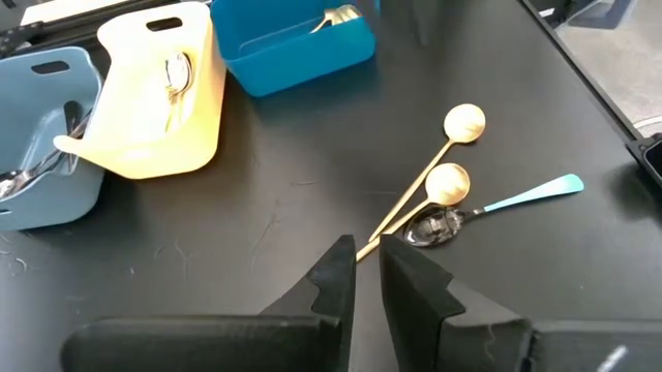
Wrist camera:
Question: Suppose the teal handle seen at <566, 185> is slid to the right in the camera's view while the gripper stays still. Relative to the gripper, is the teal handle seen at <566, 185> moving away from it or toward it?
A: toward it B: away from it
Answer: B: away from it

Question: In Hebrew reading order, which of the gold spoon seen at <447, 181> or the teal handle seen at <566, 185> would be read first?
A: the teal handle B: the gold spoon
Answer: A: the teal handle

